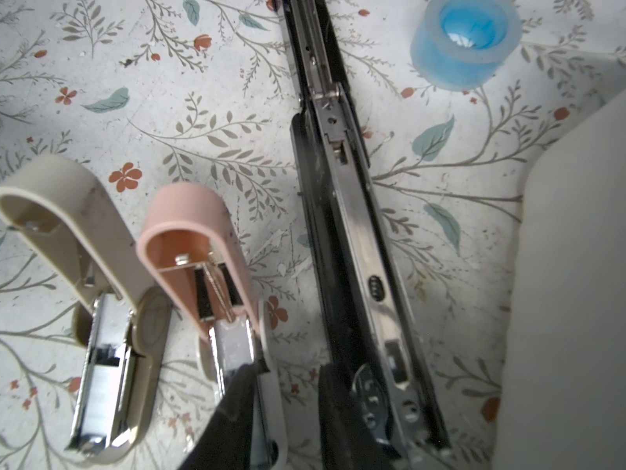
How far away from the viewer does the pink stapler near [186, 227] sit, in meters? roughly 0.059 meters
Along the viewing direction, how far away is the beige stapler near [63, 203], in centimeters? roughly 6.3 centimeters
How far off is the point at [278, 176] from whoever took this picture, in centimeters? roughly 14.1 centimeters
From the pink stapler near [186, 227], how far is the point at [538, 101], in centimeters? roughly 20.0 centimeters
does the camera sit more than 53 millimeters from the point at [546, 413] yes
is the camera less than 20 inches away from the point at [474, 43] yes
